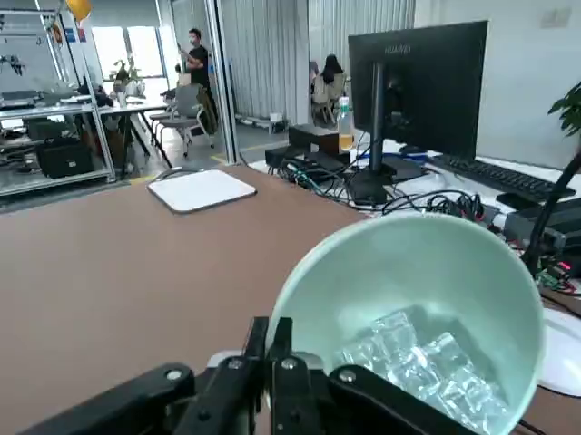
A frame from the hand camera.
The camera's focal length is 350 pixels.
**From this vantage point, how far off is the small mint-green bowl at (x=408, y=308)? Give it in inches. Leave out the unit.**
7.1

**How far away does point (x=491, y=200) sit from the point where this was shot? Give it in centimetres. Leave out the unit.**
87.2

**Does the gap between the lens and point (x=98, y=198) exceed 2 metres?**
no

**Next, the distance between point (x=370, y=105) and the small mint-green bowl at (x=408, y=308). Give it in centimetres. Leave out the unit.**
105.7

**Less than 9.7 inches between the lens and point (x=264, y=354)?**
yes

